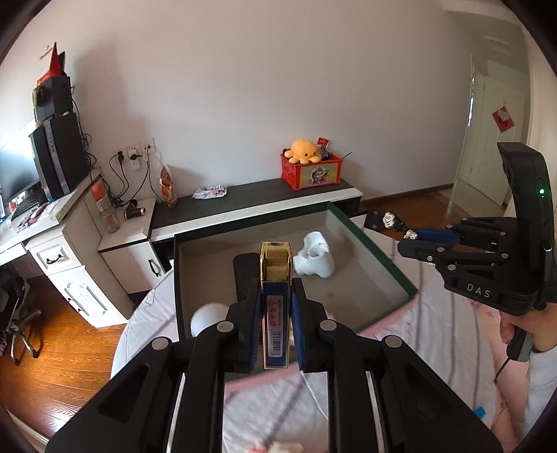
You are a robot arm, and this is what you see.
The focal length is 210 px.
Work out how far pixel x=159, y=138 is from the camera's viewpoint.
About 97.1 centimetres

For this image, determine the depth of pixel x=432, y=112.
About 148.2 centimetres

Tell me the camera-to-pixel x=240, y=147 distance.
About 117.3 centimetres

